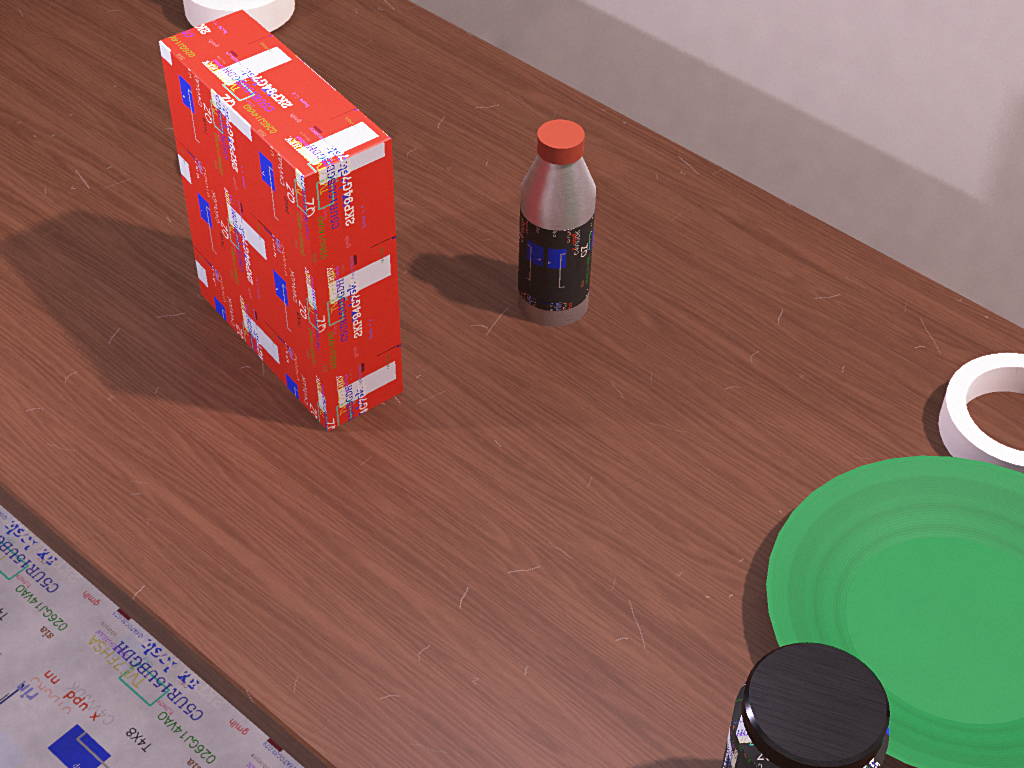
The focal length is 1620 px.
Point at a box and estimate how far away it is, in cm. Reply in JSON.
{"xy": [288, 214], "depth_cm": 93.6}
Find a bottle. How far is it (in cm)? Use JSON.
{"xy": [556, 228], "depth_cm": 105.3}
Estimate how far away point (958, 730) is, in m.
0.894
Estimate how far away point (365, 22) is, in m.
1.367
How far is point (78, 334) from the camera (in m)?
1.104
